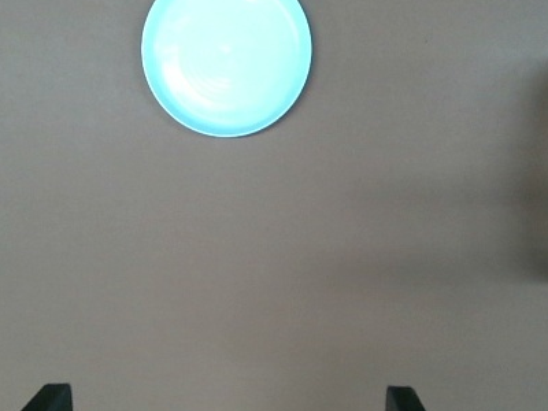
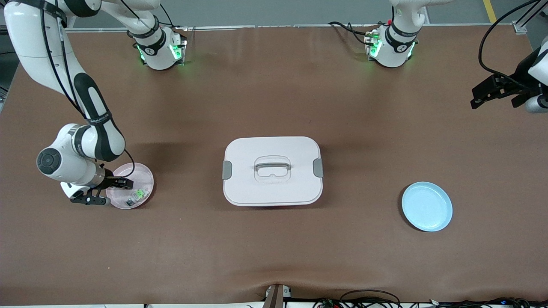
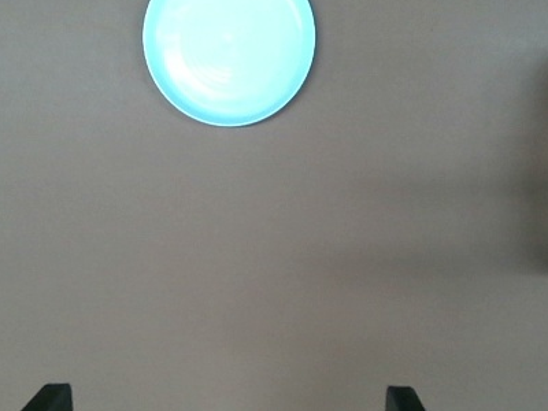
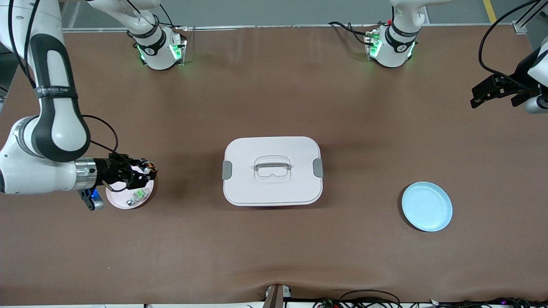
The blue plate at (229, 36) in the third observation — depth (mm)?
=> About 584mm
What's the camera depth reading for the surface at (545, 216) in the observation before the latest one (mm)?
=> About 616mm
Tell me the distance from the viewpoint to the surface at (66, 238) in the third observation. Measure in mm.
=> About 631mm
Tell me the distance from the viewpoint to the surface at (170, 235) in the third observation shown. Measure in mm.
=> About 628mm
